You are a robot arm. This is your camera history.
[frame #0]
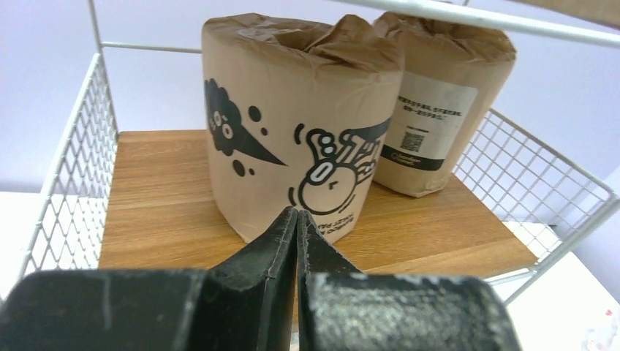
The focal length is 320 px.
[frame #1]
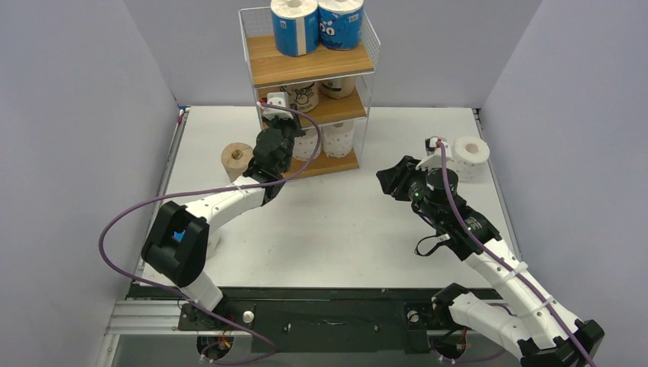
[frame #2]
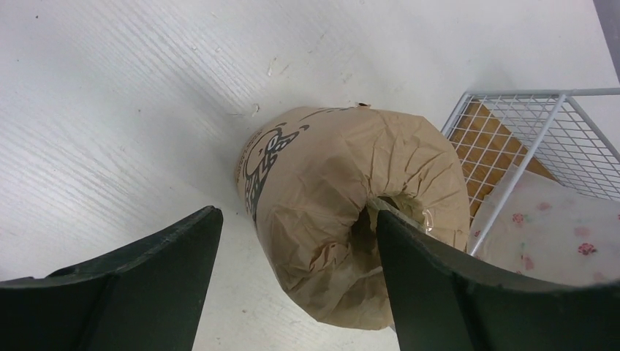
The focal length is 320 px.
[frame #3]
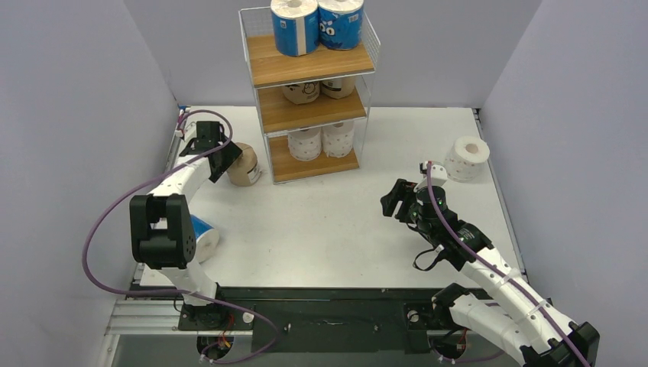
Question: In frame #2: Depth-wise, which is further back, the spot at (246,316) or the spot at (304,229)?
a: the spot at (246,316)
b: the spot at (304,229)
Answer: a: the spot at (246,316)

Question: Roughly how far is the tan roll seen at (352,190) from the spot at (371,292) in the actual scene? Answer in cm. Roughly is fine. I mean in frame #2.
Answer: 5 centimetres

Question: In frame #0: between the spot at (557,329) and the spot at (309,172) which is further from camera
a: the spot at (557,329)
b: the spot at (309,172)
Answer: a: the spot at (557,329)

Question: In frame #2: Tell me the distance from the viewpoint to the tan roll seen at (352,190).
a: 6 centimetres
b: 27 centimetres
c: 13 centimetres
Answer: c: 13 centimetres

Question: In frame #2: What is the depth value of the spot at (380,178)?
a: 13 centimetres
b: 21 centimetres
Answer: a: 13 centimetres

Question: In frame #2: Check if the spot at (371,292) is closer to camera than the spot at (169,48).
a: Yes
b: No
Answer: a: Yes

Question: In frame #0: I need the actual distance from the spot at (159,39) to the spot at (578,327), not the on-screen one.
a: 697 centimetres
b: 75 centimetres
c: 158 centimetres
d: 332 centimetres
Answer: b: 75 centimetres

